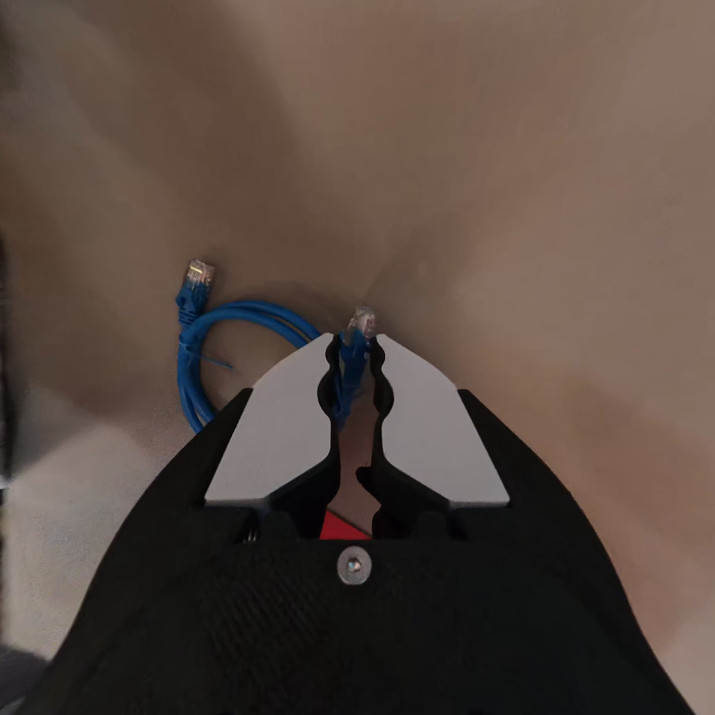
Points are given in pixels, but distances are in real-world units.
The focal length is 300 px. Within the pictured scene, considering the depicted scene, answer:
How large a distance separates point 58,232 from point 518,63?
0.261m

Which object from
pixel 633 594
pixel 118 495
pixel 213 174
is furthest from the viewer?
pixel 118 495

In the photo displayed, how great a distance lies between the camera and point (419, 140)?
0.128 m

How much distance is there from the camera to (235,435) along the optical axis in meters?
0.079

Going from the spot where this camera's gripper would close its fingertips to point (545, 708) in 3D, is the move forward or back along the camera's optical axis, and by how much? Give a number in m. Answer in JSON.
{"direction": "back", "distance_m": 0.108}

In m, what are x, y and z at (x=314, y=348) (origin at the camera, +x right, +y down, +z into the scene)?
(-0.016, -0.003, 0.115)

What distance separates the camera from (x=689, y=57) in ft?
0.334

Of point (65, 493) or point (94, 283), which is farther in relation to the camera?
point (65, 493)

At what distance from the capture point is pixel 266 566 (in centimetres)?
5.0

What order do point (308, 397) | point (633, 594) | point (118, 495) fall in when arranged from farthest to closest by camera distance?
point (118, 495) > point (633, 594) > point (308, 397)

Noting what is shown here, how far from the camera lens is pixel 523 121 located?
0.118 metres

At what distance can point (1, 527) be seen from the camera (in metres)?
0.341

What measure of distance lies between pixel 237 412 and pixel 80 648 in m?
0.050

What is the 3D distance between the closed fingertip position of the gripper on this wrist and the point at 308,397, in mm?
58

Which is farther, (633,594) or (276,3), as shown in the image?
(633,594)

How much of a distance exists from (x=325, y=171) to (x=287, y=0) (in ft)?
0.204

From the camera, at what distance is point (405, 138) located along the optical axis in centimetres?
12.9

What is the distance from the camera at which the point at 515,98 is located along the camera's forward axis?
0.381ft

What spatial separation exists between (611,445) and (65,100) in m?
0.337

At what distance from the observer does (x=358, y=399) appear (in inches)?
7.09

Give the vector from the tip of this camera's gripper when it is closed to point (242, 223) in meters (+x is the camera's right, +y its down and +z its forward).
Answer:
(-0.061, -0.063, 0.015)

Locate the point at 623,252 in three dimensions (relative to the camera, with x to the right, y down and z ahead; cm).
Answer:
(11.1, -4.4, 12.5)

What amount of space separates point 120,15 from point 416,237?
0.170m

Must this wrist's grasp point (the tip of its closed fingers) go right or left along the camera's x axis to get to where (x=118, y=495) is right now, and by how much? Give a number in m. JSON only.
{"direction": "left", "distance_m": 0.215}

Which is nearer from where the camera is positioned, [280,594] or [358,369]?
[280,594]

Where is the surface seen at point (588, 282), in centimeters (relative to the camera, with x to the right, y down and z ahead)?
(10.2, -3.3, 13.2)

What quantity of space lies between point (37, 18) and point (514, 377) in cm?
29.6
